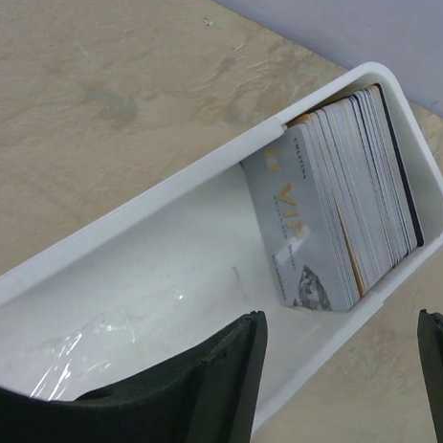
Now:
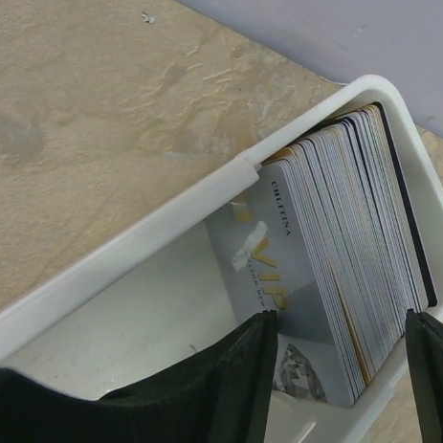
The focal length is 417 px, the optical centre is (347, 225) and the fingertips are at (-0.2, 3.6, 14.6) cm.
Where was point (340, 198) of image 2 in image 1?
[345, 154]
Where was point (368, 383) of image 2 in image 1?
[363, 294]
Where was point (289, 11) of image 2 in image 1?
[313, 14]
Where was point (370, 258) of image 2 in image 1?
[368, 201]
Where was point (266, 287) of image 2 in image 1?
[288, 222]
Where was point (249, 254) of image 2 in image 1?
[277, 197]
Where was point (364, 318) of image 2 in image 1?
[362, 246]
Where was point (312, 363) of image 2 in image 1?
[320, 279]
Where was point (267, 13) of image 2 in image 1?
[296, 17]
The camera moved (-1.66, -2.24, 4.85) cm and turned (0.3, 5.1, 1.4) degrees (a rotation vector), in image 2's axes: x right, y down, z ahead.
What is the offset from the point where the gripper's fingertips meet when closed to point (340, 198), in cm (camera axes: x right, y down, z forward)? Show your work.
Same point in image 1: (345, 154)
Lens distortion: small
Corrected for the turn = (345, 154) rotated by (-0.3, -5.1, -1.4) degrees = (306, 156)
Parallax in y = 156 - 198 = -42 px
Pixels from centre = 156 - 225 = -69 px
Depth = (focal length × move down - pixels from centre × move ahead) / parallax = (417 × (-2.24) - (-69) × 4.85) / (-42) = (-934.08 - (-334.65)) / (-42) = -599.43 / (-42) = 14.3 cm
Right of the camera = (x - centre x) × depth / focal length = (340 - 347) × 14.3 / 417 = -0.2 cm
Down from the camera = (y - centre y) × depth / focal length = (198 - 225) × 14.3 / 417 = -0.9 cm
From the fingertips = (right, down, depth) - fingertips = (-0.2, -0.9, 14.3) - (-0.2, 3.6, 14.6) = (0.0, -4.5, -0.3) cm
Is that point where the fingertips would close? no
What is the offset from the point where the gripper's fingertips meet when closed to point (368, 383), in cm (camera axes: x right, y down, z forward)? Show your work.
Same point in image 1: (363, 294)
Lens distortion: small
Corrected for the turn = (363, 294) rotated by (-0.3, -5.1, -1.4) degrees = (328, 296)
Parallax in y = 296 - 383 = -87 px
Pixels from centre = 296 - 225 = 71 px
Depth = (focal length × move down - pixels from centre × move ahead) / parallax = (417 × (-2.24) - 71 × 4.85) / (-87) = (-934.08 - 344.35) / (-87) = -1278.43 / (-87) = 14.7 cm
Right of the camera = (x - centre x) × depth / focal length = (368 - 347) × 14.7 / 417 = 0.7 cm
Down from the camera = (y - centre y) × depth / focal length = (383 - 225) × 14.7 / 417 = 5.6 cm
From the fingertips = (right, down, depth) - fingertips = (0.7, 5.6, 14.7) - (-0.2, 3.6, 14.6) = (0.9, 2.0, 0.1) cm
Is that point where the fingertips would close? maybe
